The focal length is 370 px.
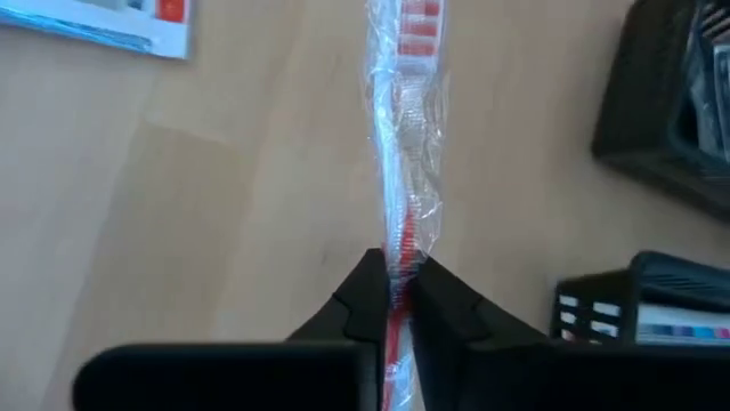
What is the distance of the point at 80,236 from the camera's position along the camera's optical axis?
0.134 metres

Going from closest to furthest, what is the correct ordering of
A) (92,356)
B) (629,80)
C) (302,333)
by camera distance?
1. (302,333)
2. (92,356)
3. (629,80)

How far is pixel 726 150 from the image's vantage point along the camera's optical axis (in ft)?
0.603

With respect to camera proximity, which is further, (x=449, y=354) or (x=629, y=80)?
(x=629, y=80)

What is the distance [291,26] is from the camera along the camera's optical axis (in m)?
0.158

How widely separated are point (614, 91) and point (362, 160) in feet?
0.427

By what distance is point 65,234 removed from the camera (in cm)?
13.3

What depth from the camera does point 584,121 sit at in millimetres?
186

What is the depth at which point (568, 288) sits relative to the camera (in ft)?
0.529

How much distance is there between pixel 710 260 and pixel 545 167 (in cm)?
10.8

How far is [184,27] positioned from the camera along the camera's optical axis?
14.6cm

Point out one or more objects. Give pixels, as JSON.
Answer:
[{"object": "wrapped toothbrush", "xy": [397, 254]}]

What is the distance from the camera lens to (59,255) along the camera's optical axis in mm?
132

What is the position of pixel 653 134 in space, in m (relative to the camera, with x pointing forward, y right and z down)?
(0.140, 0.111, -0.027)

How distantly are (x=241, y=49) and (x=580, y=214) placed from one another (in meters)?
0.174

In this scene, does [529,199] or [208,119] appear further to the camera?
[529,199]

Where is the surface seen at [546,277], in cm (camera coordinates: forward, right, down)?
(17.3, 8.6, 3.5)

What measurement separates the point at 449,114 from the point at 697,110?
0.134 metres
